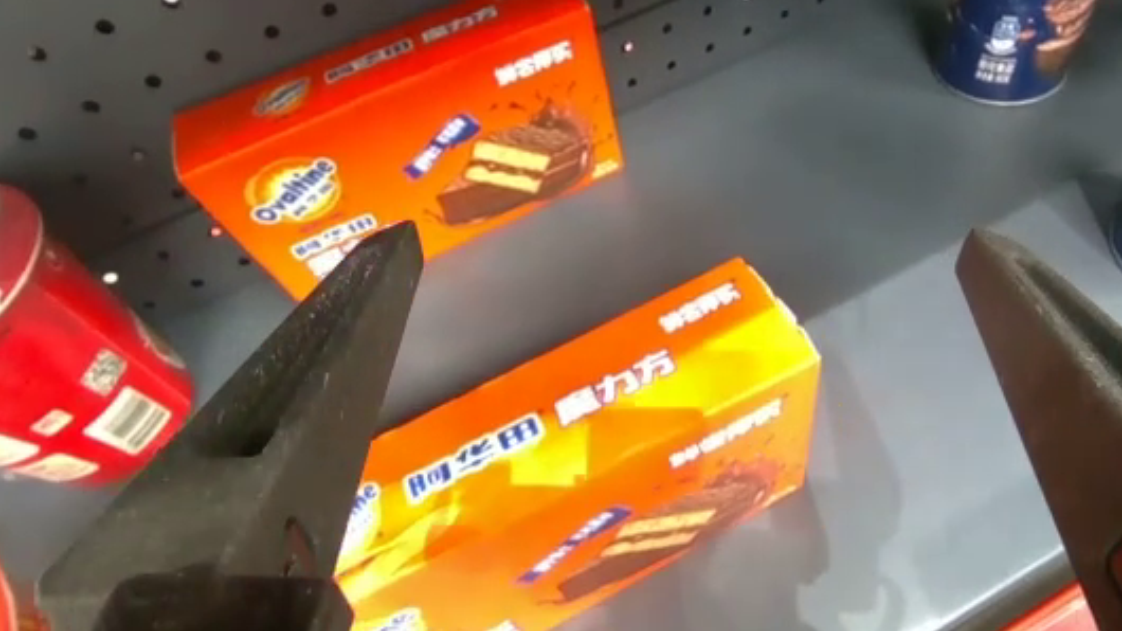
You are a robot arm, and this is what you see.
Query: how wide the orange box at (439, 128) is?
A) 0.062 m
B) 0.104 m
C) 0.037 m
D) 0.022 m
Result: B) 0.104 m
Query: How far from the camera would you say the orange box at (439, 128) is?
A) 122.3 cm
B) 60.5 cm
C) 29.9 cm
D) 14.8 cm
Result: C) 29.9 cm
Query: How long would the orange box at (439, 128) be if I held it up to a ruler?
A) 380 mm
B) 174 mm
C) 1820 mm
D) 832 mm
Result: B) 174 mm
